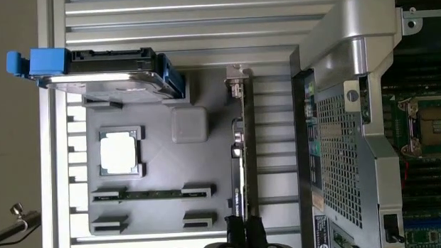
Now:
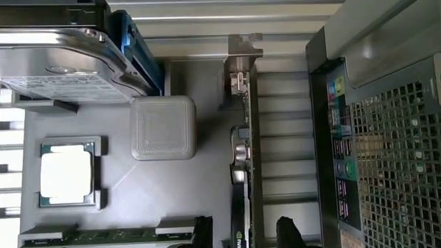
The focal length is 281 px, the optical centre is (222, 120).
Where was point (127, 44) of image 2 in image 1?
[166, 75]
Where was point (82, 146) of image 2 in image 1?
[128, 133]
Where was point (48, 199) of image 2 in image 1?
[106, 170]
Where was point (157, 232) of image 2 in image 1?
[182, 191]
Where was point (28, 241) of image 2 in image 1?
[96, 197]
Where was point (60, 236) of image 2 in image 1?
[117, 194]
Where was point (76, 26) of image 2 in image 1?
[140, 70]
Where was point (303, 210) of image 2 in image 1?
[287, 178]
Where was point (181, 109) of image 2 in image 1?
[199, 114]
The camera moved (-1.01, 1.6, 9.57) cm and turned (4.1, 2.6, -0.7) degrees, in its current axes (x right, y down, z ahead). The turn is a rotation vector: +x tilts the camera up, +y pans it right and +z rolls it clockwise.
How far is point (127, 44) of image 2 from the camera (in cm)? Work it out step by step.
Match in image 1: (166, 75)
Lens distortion: small
Without the rotation = (166, 75) rotated by (-4.1, -2.6, 0.7) degrees = (154, 94)
Shift in y = 94 - 44 = 50 px
Pixels from centre = 94 - 120 = -26 px
Depth = (focal length × move down - pixels from centre × move ahead) / shift = (281 × 1.6 - (-26) × 9.57) / 50 = (449.6 - (-248.82)) / 50 = 698.42 / 50 = 14.0 cm
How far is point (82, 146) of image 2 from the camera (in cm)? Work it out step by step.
Match in image 1: (128, 133)
Lens distortion: small
Without the rotation = (128, 133) rotated by (-4.1, -2.6, 0.7) degrees = (113, 152)
Shift in x = 113 - 82 = 31 px
Pixels from centre = 113 - 222 = -109 px
Depth = (focal length × move right - pixels from centre × move ahead) / shift = (281 × (-1.01) - (-109) × 9.57) / 31 = (-283.81 - (-1043.13)) / 31 = 759.32 / 31 = 24.5 cm
